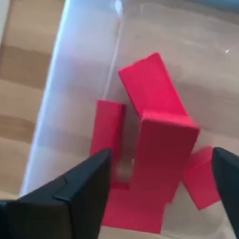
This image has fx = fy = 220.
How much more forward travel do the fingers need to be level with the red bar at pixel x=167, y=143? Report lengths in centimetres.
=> 0.6cm
